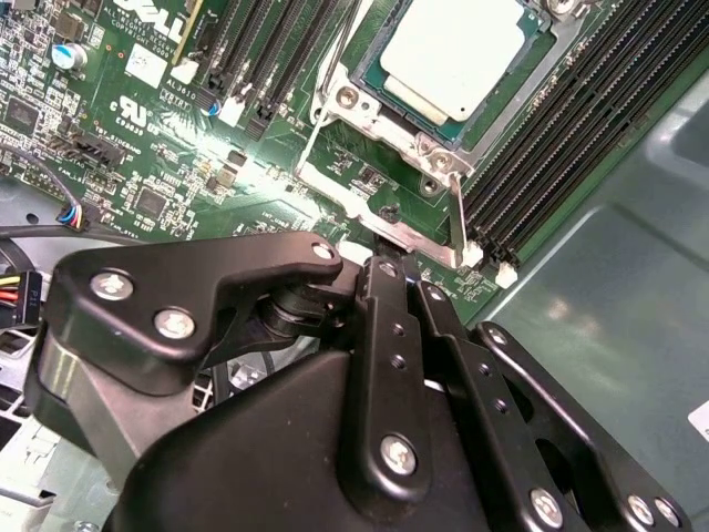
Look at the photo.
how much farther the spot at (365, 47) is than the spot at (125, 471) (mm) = 102
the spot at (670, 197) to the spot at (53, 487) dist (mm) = 252
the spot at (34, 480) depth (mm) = 164
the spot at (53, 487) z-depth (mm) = 161
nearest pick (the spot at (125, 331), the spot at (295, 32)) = spot at (125, 331)
